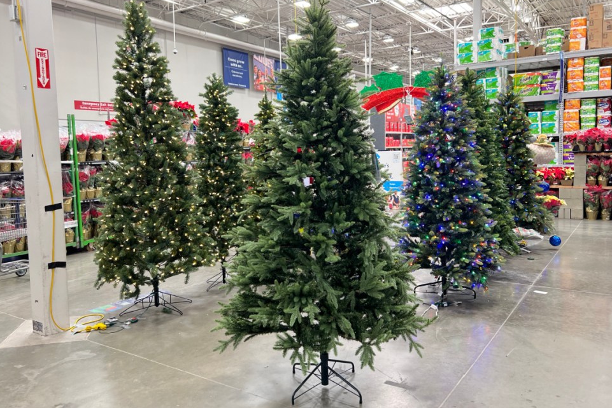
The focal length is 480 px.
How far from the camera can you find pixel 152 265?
453cm

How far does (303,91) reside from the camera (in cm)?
291

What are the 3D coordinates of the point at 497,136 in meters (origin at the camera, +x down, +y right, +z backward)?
(-0.99, 2.82, -7.07)

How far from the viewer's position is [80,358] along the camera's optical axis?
3705mm

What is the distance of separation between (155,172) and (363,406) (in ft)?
9.76

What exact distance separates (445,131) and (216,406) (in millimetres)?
3264

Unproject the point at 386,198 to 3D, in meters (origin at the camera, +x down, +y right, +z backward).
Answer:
(-0.03, 0.51, -3.02)

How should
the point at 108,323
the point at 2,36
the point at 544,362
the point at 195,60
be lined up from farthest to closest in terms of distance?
the point at 195,60
the point at 2,36
the point at 108,323
the point at 544,362

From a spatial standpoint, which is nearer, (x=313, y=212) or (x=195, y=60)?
(x=313, y=212)

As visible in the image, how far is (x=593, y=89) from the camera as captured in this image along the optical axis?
9975 mm

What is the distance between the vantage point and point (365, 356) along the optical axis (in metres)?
2.63

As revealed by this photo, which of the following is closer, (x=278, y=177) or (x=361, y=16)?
(x=278, y=177)

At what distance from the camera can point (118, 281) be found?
183 inches

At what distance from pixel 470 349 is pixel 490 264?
1385mm

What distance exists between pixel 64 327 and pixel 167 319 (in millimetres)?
893

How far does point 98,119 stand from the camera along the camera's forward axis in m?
13.7

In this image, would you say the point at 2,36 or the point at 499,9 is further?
the point at 499,9

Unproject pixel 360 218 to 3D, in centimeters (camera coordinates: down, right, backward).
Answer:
(8, 31, -274)

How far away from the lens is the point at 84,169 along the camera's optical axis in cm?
824

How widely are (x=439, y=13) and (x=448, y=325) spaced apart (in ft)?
50.6

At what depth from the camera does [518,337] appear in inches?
154

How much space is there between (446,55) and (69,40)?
19111 mm

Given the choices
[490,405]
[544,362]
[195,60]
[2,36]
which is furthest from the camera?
[195,60]
